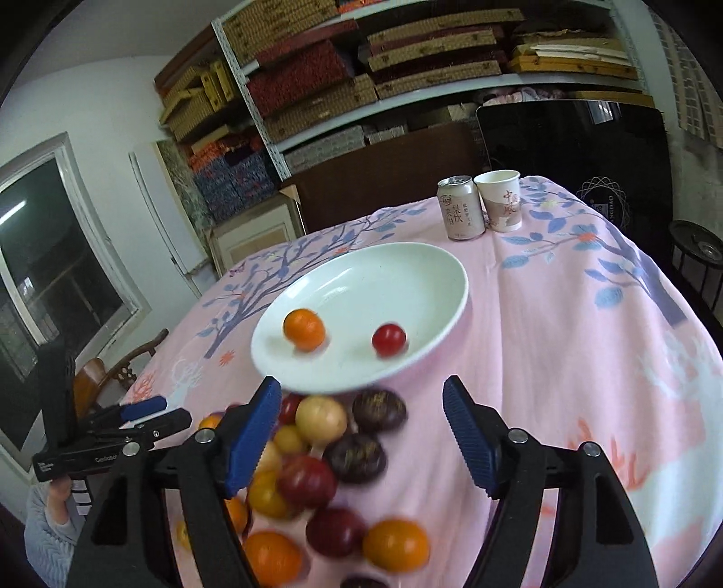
[INFO] closest to lens, the small glossy red tomato near (389, 339) or the printed drink can near (460, 208): The small glossy red tomato.
[INFO] nearer the camera, pixel (148, 171) or the white plate near (434, 267): The white plate near (434, 267).
[INFO] dist the white plate near (434, 267) to the printed drink can near (460, 208): 5 inches.
[INFO] Distance (the paper cup near (500, 200), pixel (386, 122)): 40 inches.
[INFO] distance from camera to the paper cup near (500, 200): 14 inches.
[INFO] pixel (430, 484) depth from viewpoint: 6 inches.
